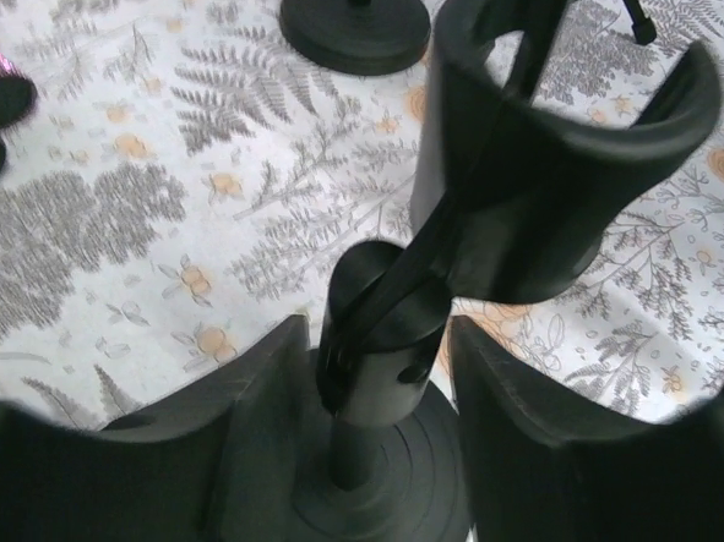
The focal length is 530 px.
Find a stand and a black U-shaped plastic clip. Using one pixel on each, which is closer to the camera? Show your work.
Stand: pixel (354, 16), depth ≈ 36.5 cm
Black U-shaped plastic clip: pixel (549, 174), depth ≈ 6.7 cm
Depths: 6.7 < 36.5
Answer: black U-shaped plastic clip
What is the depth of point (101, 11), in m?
0.35
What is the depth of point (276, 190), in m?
0.30
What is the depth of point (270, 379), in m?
0.10
